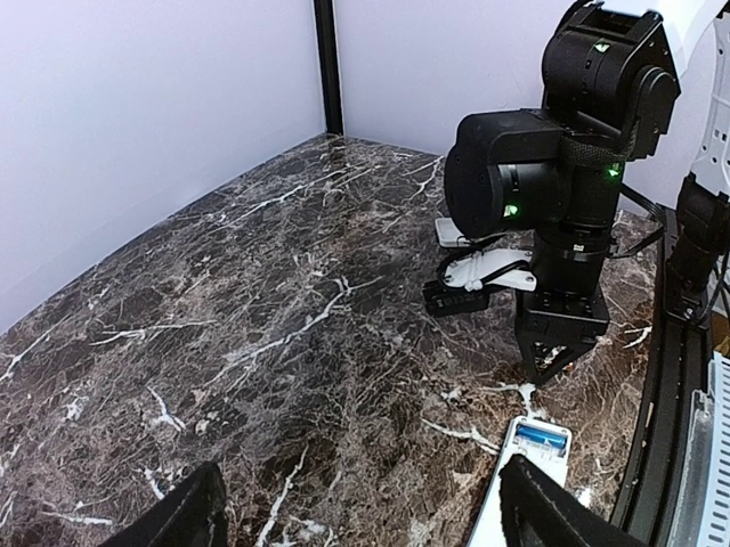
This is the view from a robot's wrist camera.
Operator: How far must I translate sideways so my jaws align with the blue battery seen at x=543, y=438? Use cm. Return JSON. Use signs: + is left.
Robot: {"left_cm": -15}
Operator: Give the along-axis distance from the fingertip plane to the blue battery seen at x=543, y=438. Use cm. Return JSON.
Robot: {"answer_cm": 13}
